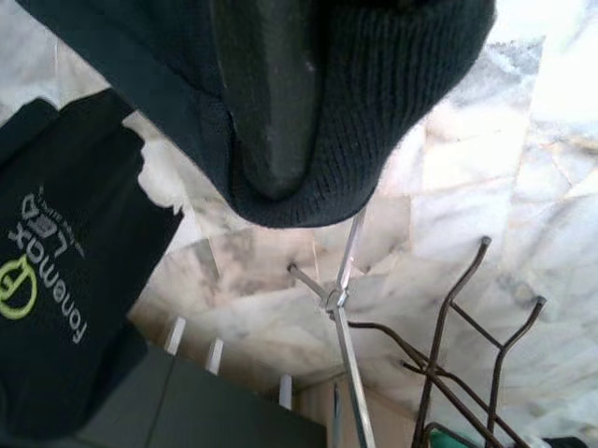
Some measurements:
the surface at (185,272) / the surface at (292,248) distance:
0.391 meters
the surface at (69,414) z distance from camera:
0.562 meters
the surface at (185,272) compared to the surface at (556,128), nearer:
the surface at (556,128)
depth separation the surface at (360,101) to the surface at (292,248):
1.107 meters
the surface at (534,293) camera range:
1.305 meters
